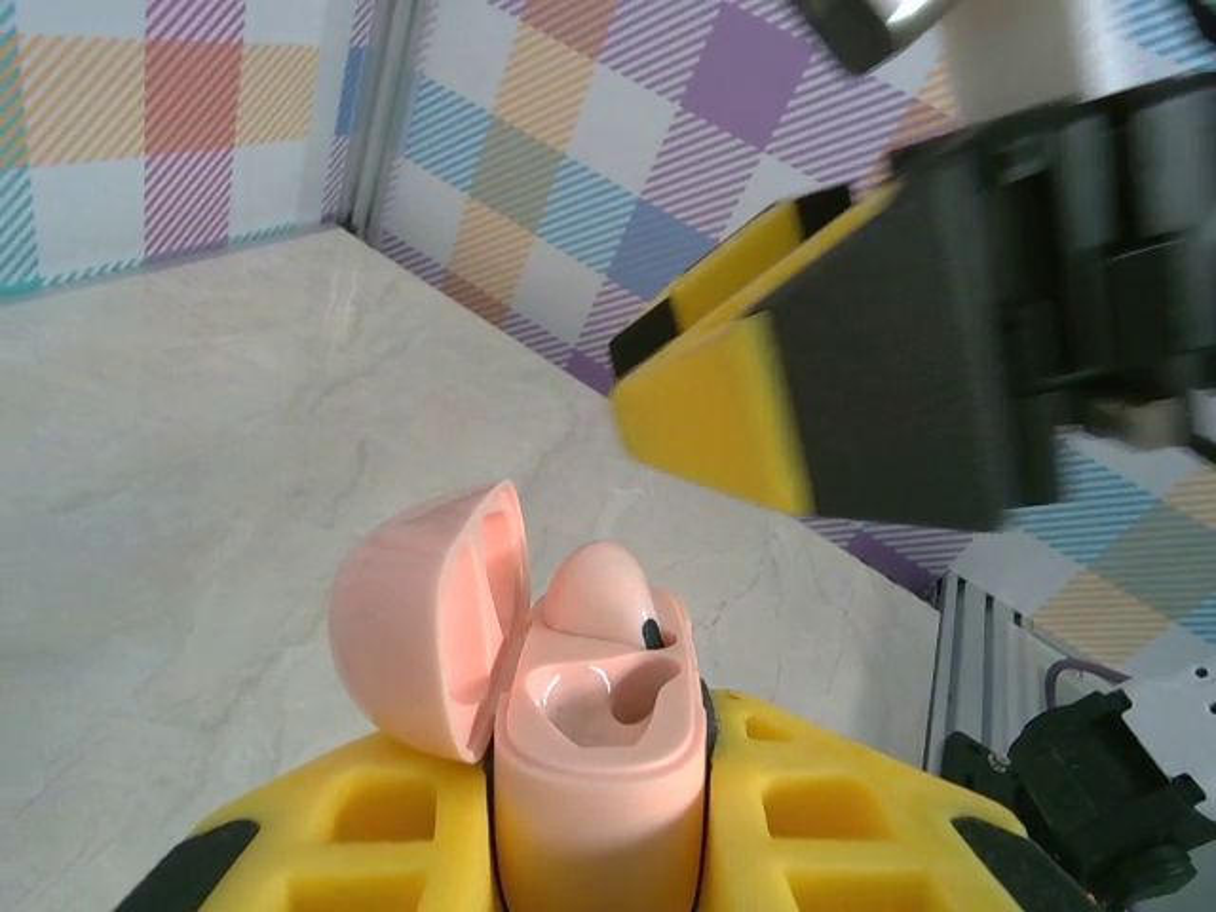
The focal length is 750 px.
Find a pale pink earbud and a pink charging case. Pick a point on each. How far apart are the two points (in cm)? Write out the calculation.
Pale pink earbud: at (597, 597), depth: about 8.5 cm
Pink charging case: at (449, 660), depth: about 6.5 cm
Offset in the image plane: about 1.3 cm
Depth offset = 8.5 - 6.5 = 2.0 cm
Distance = sqrt(offset in the image plane^2 + depth offset^2) = sqrt(1.3^2 + 2.0^2) = 2.4 cm
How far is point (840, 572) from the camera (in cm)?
65.6
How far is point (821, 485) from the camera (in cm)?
12.3
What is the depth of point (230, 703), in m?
0.371
